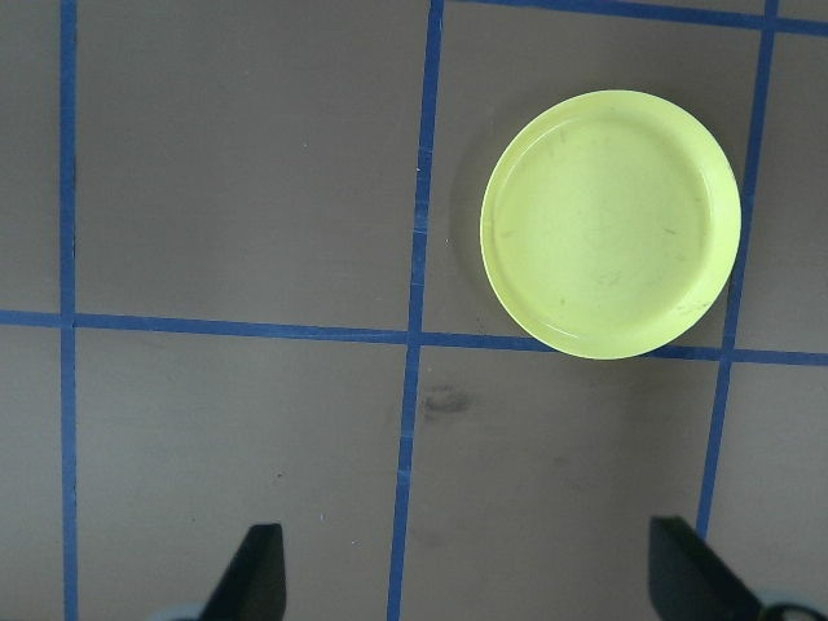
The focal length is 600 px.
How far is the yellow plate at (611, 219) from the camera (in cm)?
41.7
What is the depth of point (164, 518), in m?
0.444
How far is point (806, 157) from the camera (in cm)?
43.3
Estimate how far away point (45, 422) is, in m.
0.428
